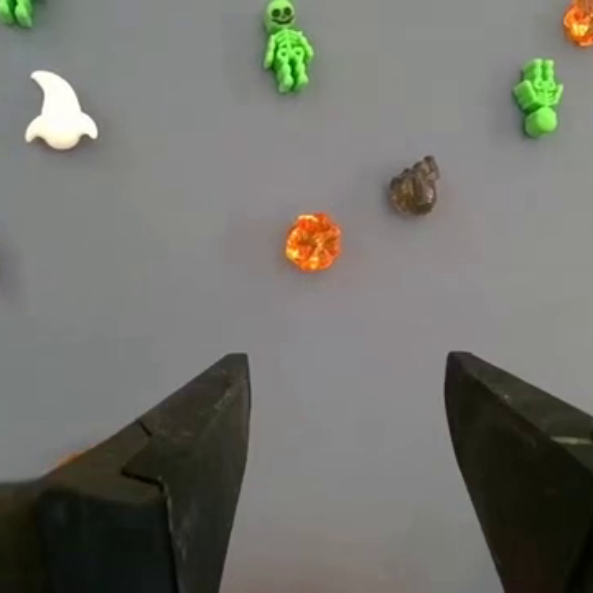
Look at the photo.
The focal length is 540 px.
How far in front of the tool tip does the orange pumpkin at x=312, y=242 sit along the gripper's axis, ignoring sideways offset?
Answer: Approx. 11.3 cm.
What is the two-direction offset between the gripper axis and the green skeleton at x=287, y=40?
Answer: It's 1.3 cm left and 7.7 cm up in the gripper's frame.
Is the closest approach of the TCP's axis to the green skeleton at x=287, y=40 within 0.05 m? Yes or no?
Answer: No.
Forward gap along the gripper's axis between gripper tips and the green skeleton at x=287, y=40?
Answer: Around 14.1 cm to go.
